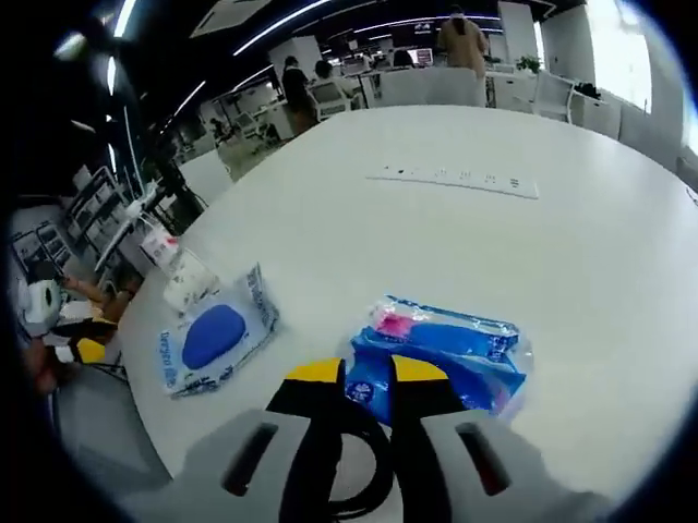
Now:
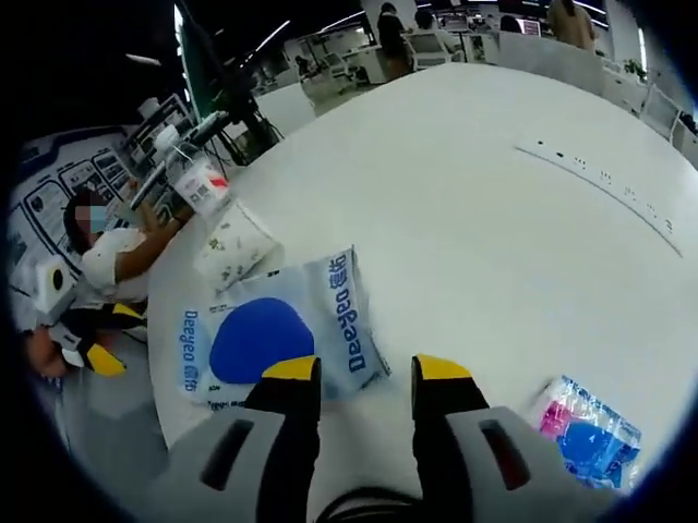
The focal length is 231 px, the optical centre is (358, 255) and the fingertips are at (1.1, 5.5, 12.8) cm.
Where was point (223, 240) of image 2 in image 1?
[182, 276]
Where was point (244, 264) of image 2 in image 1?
[197, 291]
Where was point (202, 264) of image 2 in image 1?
[169, 294]
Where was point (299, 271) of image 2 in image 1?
[231, 287]
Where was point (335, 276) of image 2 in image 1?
[251, 281]
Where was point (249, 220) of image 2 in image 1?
[197, 261]
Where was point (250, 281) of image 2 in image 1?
[202, 301]
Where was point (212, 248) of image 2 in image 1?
[175, 282]
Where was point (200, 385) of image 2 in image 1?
[177, 379]
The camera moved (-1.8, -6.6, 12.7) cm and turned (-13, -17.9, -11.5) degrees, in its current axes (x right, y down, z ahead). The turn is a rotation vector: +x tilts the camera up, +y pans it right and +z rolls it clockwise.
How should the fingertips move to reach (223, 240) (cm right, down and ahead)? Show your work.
In image 1: (182, 276)
Lens distortion: too large to triangulate
Depth ≈ 19.1 cm
Right of the camera ≈ -12.8 cm
Down from the camera ≈ -1.4 cm
From the fingertips = (right, down, depth) - fingertips = (-12.8, -1.4, 19.1) - (1.1, 5.5, 12.8) = (-13.9, -6.9, 6.3) cm
Is that point where the fingertips would close? no
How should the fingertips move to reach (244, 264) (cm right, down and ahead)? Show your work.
In image 1: (197, 291)
Lens distortion: noticeable, but triangulation still works here
Corrected for the turn = (197, 291) rotated by (13, 17.9, 11.5) degrees = (288, 215)
Shift in y = 215 - 264 = -49 px
Pixels from centre = 215 - 255 = -40 px
Depth = (focal length * move down - pixels from centre * move ahead) / shift = (231 * (-6.6) - (-40) * 12.7) / (-49) = (-1524.6 - (-508)) / (-49) = -1016.6 / (-49) = 20.7 cm
Right of the camera ≈ -11.2 cm
Down from the camera ≈ 0.8 cm
From the fingertips = (right, down, depth) - fingertips = (-11.2, 0.8, 20.7) - (1.1, 5.5, 12.8) = (-12.3, -4.7, 7.9) cm
Is that point where the fingertips would close? no
